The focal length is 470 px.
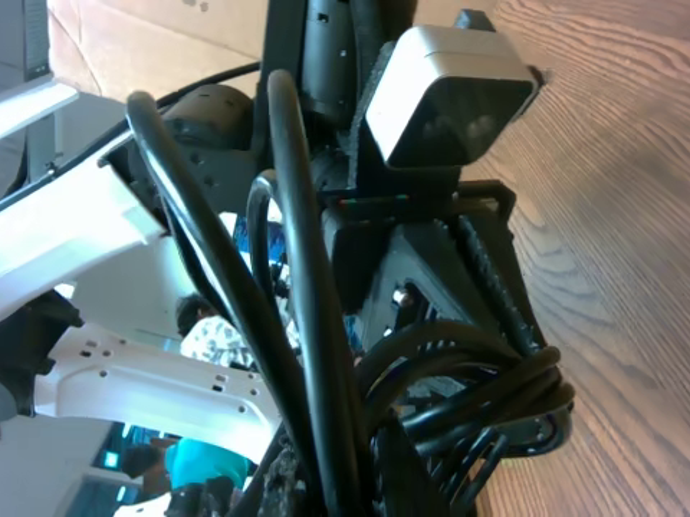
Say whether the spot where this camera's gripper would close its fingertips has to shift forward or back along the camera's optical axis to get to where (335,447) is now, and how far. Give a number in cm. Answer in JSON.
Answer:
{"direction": "back", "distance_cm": 2.2}

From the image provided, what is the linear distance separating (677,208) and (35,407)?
0.462m

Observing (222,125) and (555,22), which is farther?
(555,22)

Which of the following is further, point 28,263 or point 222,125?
point 28,263

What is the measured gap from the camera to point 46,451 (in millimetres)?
3492

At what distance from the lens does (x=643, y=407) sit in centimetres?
25.6

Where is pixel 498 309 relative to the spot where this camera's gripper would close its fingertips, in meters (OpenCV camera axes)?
(0.050, -0.017, 0.064)

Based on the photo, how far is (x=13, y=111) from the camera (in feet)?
8.981

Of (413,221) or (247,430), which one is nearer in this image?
(413,221)

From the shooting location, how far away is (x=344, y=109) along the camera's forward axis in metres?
0.223

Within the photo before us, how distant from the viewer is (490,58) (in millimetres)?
140

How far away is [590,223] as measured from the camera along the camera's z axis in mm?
347

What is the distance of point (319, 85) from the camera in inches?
8.67

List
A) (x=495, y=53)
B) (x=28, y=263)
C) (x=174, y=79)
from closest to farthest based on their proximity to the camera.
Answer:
(x=495, y=53) < (x=28, y=263) < (x=174, y=79)

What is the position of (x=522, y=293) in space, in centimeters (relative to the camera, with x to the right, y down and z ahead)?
(6.2, 1.2, 16.2)

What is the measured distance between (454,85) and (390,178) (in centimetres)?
5.4

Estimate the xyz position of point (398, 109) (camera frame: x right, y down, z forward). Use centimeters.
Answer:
(1.7, -4.8, 14.9)

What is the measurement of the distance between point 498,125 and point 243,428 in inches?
12.63

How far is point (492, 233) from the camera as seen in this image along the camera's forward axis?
0.178 m

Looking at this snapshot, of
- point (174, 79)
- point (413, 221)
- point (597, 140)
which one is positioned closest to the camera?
point (413, 221)

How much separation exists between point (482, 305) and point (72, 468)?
4244 mm

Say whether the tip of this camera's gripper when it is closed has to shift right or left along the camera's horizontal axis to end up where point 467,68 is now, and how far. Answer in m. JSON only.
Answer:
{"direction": "right", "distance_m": 0.033}

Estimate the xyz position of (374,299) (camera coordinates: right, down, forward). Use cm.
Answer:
(1.2, 1.7, 19.1)

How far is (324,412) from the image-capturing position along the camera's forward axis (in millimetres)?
73

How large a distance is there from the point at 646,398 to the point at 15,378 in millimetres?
412

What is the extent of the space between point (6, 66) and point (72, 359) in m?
3.543

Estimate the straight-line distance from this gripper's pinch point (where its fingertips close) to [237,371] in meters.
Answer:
0.328
